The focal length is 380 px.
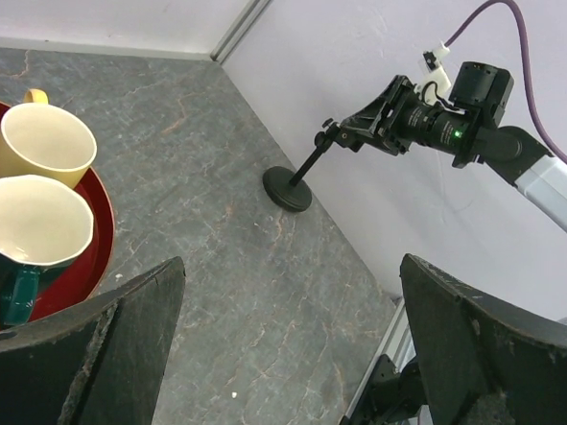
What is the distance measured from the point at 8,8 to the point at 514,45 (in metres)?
0.771

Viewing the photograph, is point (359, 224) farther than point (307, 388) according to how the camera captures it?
Yes

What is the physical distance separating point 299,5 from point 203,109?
307 mm

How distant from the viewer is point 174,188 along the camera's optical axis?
582mm

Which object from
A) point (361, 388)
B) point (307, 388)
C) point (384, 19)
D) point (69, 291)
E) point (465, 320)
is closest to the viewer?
point (465, 320)

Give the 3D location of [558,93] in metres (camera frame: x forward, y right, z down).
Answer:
(0.615, 0.465, -0.201)

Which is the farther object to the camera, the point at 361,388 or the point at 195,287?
the point at 361,388

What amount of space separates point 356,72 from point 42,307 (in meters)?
0.675

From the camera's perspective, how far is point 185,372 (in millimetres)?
441

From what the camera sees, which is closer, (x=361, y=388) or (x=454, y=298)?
(x=454, y=298)

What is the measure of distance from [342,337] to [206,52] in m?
0.695

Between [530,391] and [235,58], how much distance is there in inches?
36.96

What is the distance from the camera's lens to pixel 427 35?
0.690 m

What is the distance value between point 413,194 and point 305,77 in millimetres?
347

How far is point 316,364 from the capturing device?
584 millimetres

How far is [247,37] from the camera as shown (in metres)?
0.870

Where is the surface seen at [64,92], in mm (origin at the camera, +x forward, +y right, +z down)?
(540, -310, -170)

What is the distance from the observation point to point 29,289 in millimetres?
288

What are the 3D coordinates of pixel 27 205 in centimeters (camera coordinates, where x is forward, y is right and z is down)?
(30.7, -20.6, -0.5)

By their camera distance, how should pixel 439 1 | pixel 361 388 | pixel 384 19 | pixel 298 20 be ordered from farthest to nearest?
pixel 298 20 → pixel 384 19 → pixel 439 1 → pixel 361 388

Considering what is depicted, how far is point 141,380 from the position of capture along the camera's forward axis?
0.109 metres

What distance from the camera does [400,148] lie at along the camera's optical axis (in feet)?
1.923

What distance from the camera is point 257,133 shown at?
2.719 feet
